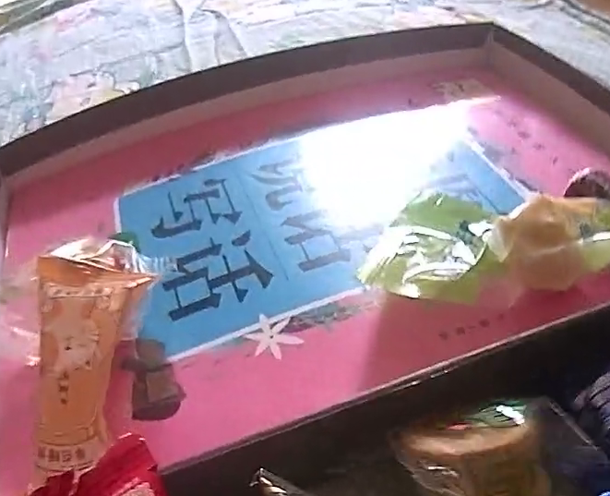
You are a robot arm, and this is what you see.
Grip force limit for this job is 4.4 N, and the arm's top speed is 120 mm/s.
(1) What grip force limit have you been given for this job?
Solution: 4.4 N
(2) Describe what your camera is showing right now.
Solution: A dark-rimmed tray holds a pink and blue printed cover with Chinese characters, with several colourful wrapped items lying on and around it.
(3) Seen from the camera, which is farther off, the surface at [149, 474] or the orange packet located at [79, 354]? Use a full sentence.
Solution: Of the surface at [149, 474] and the orange packet located at [79, 354], the one farther from the camera is the orange packet located at [79, 354].
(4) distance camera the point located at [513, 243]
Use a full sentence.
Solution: The depth at the point located at [513, 243] is 17.9 centimetres.
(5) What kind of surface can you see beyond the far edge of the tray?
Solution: It is a pale surface with a faded, multicoloured pattern, like a patterned cloth.
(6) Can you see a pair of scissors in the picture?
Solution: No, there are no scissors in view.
